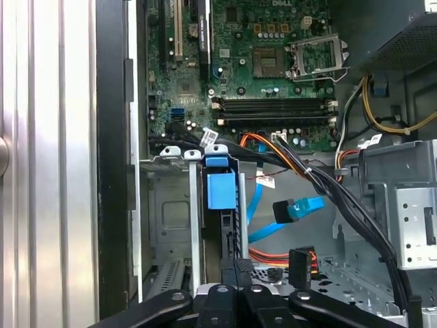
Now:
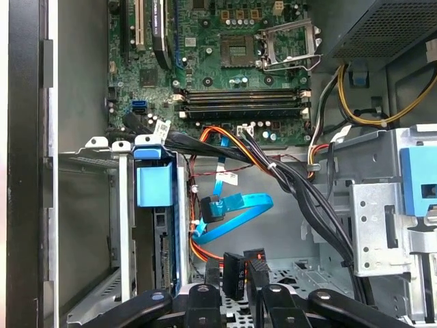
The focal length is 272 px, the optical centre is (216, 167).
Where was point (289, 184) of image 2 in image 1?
[325, 188]
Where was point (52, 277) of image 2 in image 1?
[136, 272]
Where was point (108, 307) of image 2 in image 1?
hidden
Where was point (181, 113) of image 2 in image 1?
[219, 121]
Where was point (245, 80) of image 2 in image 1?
[276, 89]
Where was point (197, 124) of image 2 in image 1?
[233, 130]
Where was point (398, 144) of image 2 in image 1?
[434, 154]
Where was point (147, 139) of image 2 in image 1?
[216, 148]
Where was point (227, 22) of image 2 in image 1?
[259, 35]
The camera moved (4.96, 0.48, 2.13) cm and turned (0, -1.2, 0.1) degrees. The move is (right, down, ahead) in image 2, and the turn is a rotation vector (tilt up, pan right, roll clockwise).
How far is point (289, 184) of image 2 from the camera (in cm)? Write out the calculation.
Same point in image 1: (325, 188)
Lens distortion: small
With the camera's turn undone = (325, 188) rotated by (0, 1.2, -0.1) degrees = (332, 188)
Disparity in x = 332 - 289 = 43 px
Pixels from centre = 332 - 216 = 116 px
Depth = (focal length * move right - pixels from centre * move ahead) / disparity = (272 * 4.96 - 116 * 2.13) / 43 = (1349.12 - 247.08) / 43 = 1102.04 / 43 = 25.6 cm
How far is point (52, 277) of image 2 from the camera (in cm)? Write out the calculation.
Same point in image 1: (136, 272)
Lens distortion: small
With the camera's turn undone = (136, 272) rotated by (0, 1.2, -0.1) degrees = (142, 272)
Disparity in x = 142 - 52 = 90 px
Pixels from centre = 142 - 216 = -74 px
Depth = (focal length * move right - pixels from centre * move ahead) / disparity = (272 * 4.96 - (-74) * 2.13) / 90 = (1349.12 - (-157.62)) / 90 = 1506.74 / 90 = 16.7 cm
